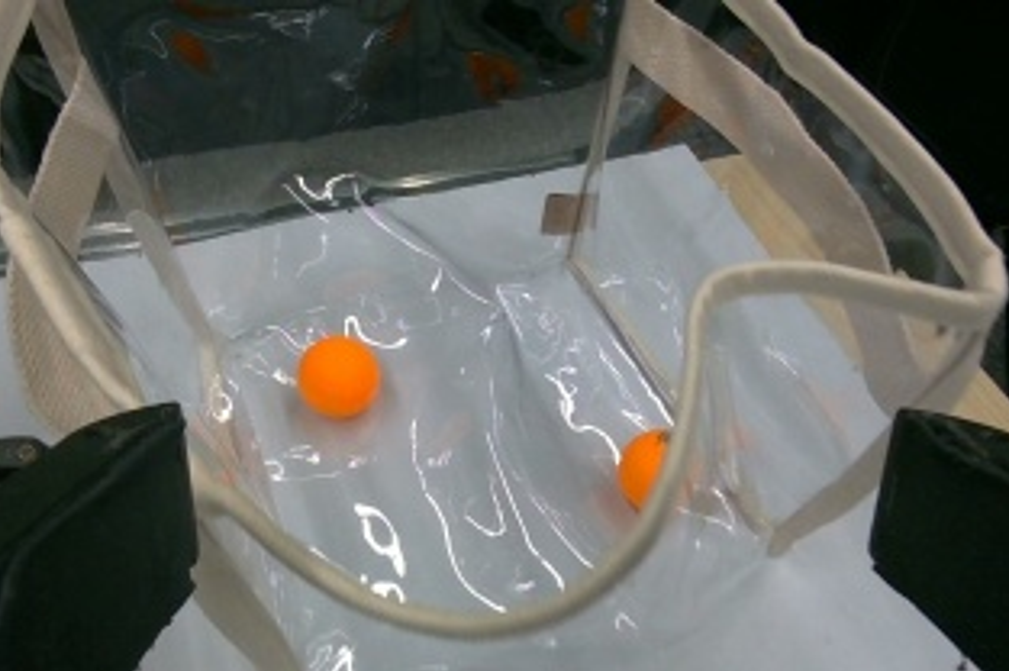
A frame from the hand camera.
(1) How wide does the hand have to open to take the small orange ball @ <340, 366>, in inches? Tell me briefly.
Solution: It's about 1.5 inches across.
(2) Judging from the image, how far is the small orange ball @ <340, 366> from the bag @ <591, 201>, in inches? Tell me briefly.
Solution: Close to 6.3 inches.
